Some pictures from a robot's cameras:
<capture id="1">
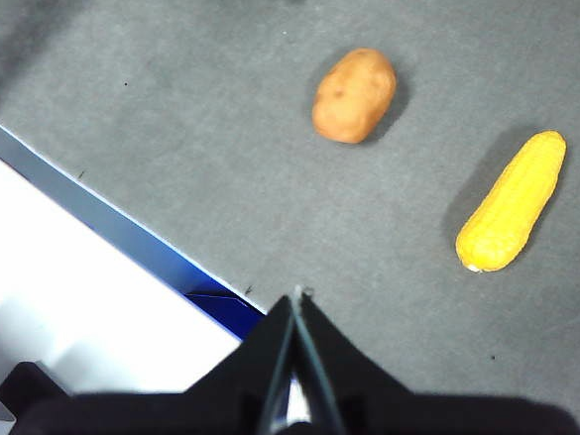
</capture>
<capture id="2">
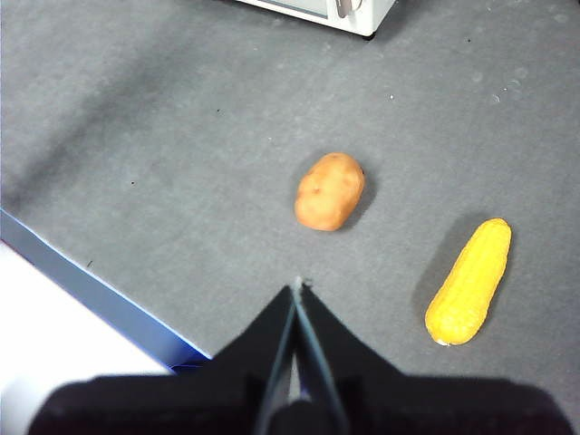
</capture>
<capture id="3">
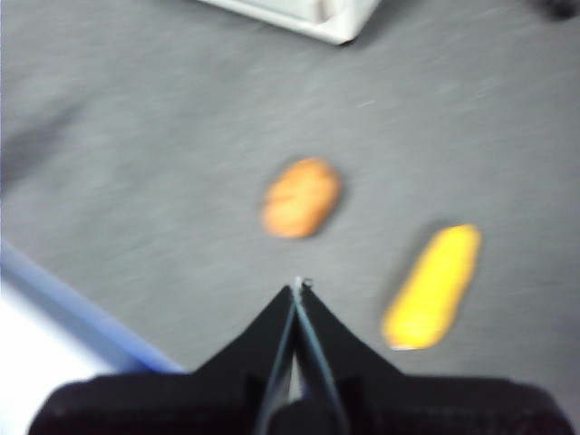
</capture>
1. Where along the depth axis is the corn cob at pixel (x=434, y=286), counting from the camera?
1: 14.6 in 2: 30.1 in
1
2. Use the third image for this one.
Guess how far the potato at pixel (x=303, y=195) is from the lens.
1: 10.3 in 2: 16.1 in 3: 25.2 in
2
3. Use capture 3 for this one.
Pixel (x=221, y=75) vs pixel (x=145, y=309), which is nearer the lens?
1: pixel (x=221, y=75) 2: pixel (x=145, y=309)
2
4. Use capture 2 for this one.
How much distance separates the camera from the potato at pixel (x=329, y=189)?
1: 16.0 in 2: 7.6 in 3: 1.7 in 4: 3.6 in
1
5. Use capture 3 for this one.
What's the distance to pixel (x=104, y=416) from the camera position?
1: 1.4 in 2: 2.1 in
2
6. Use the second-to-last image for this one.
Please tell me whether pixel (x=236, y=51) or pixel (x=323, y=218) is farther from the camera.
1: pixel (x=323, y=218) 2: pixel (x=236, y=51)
2
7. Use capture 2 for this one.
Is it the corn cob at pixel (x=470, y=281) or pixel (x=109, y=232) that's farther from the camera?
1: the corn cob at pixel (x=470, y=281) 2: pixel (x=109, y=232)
2
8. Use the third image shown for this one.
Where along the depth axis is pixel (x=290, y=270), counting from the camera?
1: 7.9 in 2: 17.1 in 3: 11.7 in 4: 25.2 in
2
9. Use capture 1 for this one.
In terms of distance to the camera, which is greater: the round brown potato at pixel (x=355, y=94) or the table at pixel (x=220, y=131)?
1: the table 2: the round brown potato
1
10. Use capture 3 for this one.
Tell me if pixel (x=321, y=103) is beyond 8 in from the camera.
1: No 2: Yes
2
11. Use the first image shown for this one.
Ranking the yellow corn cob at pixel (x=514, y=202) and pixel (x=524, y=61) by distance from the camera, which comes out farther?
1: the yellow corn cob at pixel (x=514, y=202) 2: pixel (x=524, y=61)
2
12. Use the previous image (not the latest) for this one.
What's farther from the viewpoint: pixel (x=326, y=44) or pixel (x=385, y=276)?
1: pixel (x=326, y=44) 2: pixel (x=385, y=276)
1
